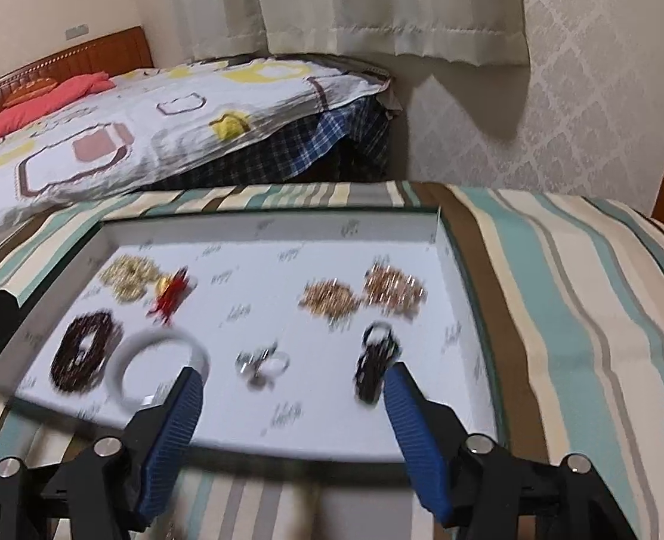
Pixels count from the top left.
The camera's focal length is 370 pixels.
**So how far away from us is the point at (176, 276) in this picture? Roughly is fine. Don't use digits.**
Twenty-seven centimetres

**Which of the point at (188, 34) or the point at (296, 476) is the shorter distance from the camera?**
The point at (296, 476)

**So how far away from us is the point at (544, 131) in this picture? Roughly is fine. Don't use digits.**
Sixty-five centimetres

